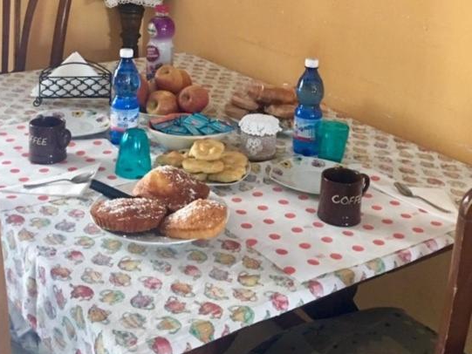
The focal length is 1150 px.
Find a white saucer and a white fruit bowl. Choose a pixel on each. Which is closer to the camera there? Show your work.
White saucer: at (153, 234), depth: about 185.6 cm
White fruit bowl: at (181, 139), depth: about 217.5 cm
Comparison: 185.6 < 217.5
Closer to the camera: white saucer
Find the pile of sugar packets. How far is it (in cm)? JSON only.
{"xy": [189, 125], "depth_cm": 222.5}
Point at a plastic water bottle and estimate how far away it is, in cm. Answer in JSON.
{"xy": [308, 110], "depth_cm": 219.9}
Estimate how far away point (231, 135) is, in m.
2.297
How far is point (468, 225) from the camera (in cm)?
163.8
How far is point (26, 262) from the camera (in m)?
1.830
